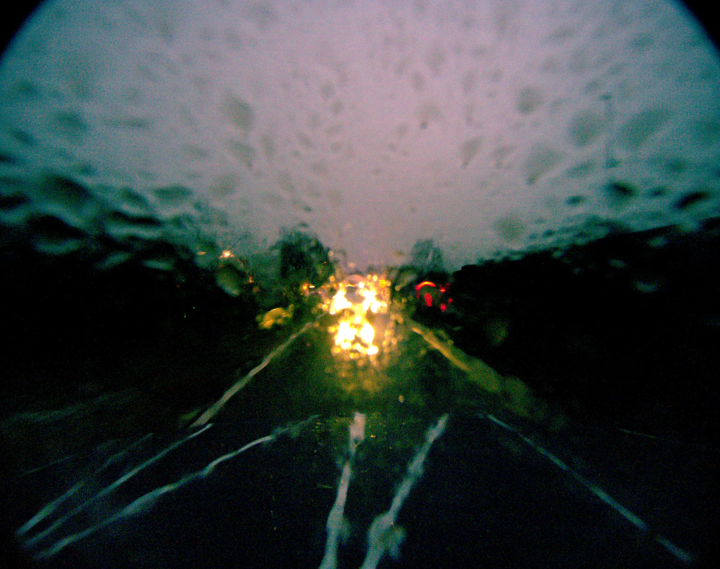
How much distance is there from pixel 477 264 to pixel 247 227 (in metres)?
20.8

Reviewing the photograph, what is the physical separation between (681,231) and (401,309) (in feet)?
35.5

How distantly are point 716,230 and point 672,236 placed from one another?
1.09 meters

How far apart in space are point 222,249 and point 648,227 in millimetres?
18995

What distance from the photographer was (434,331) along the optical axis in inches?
302

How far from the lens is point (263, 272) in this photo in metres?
10.5

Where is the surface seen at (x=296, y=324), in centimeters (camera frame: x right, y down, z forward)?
(-288, 164, 1116)

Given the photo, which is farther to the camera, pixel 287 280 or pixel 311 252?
pixel 311 252

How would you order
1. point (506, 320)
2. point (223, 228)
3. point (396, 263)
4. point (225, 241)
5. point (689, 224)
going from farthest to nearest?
point (396, 263) → point (506, 320) → point (223, 228) → point (225, 241) → point (689, 224)

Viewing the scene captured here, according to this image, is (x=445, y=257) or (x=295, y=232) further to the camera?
(x=295, y=232)

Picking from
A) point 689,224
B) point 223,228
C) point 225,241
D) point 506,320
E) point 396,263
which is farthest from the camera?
point 396,263

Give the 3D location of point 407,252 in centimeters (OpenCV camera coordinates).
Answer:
(204, -154, 1110)

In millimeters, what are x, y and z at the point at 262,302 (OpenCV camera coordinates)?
(-4100, 646, 10511)

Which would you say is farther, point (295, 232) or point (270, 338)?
point (295, 232)

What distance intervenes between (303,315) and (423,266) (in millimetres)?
6638

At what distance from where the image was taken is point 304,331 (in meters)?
9.25

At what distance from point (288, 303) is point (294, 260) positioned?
7131 mm

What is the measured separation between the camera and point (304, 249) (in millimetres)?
21609

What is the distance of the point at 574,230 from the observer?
52141 mm

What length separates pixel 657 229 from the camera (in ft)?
30.7

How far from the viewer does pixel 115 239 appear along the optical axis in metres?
8.54

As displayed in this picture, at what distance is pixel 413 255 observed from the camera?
11.1 metres

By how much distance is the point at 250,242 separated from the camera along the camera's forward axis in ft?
53.6
